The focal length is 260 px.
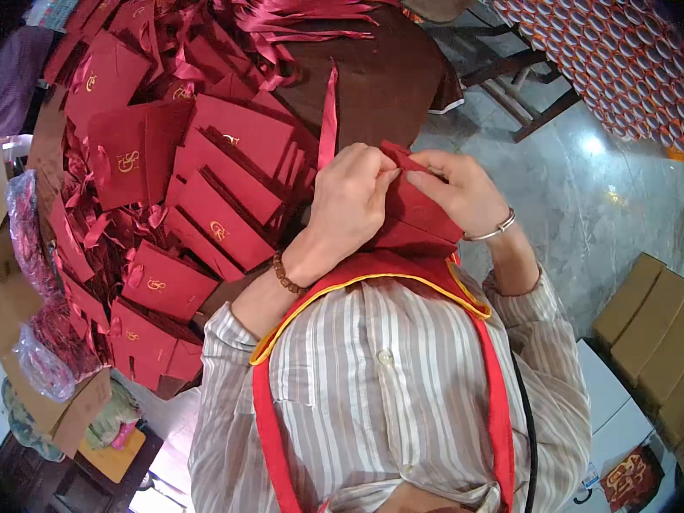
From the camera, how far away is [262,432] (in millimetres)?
153

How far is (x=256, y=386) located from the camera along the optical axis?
184mm

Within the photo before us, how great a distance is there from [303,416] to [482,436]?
4.86 inches

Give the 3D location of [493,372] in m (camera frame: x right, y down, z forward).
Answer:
(0.109, 0.083, 0.153)

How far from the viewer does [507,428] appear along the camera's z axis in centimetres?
12.2

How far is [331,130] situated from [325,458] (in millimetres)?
330

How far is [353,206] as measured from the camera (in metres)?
0.205

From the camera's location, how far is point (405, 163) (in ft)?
0.776

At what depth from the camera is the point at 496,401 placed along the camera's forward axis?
0.444 feet

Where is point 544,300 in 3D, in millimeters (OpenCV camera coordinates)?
(226, 49, 227)

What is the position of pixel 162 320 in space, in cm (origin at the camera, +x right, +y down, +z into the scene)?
(-32.3, 11.3, 38.2)

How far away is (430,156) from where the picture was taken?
21.9 centimetres

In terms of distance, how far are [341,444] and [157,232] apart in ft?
1.258

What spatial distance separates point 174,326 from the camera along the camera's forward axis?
0.387m

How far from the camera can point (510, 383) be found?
0.155 meters
